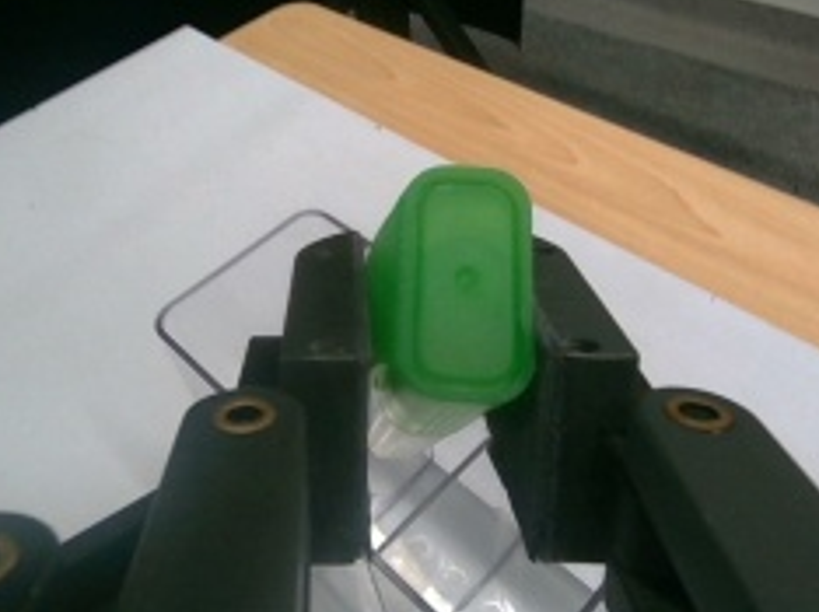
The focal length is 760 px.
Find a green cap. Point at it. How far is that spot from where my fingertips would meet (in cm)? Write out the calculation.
Where the fingertips would meet: pixel (415, 295), depth ~ 11.2 cm
Green cap: pixel (460, 288), depth ~ 8.5 cm
Forward = object depth - fingertip depth = 8.5 - 11.2 = -2.7 cm
Right of the fingertips ~ 0.3 cm
Down from the fingertips ~ -0.2 cm
Distance = sqrt(forward**2 + right**2 + down**2) = sqrt((-2.7)**2 + 0.3**2 + (-0.2)**2) = 2.7 cm
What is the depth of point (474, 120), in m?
0.46
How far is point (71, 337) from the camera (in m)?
0.35
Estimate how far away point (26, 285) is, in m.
0.38
